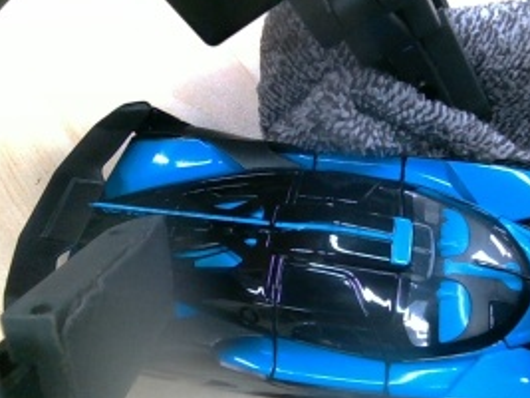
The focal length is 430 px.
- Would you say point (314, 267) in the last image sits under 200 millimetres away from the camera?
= yes
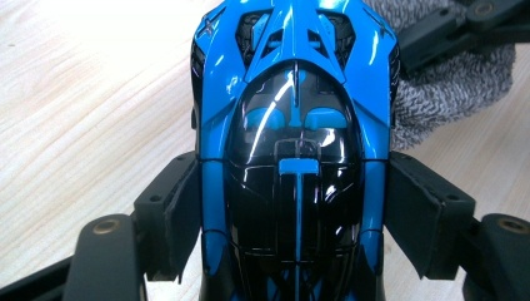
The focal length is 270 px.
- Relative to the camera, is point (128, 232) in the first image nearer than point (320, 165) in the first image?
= yes
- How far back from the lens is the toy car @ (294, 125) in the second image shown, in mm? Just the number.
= 78
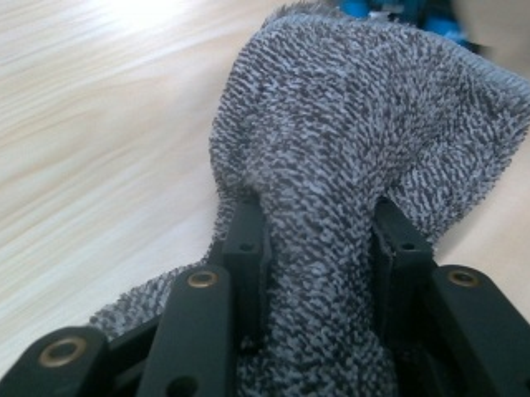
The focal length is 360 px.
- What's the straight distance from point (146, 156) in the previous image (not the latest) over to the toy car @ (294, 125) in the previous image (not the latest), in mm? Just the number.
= 147
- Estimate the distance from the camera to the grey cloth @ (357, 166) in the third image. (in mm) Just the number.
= 76
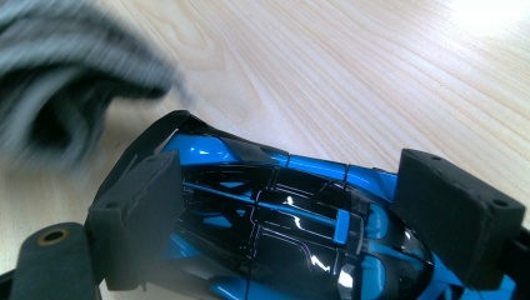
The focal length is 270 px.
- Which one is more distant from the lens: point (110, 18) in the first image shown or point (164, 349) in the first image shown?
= point (110, 18) in the first image shown
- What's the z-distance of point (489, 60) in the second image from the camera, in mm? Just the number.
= 111
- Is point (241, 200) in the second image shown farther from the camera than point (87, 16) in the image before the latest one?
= no
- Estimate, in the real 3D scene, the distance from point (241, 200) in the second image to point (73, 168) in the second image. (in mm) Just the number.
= 167
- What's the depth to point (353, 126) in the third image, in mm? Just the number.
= 79
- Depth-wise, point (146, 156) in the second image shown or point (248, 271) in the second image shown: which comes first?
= point (248, 271) in the second image shown
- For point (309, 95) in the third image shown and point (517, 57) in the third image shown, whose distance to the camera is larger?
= point (517, 57) in the third image shown
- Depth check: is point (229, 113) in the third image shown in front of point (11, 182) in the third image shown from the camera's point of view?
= yes
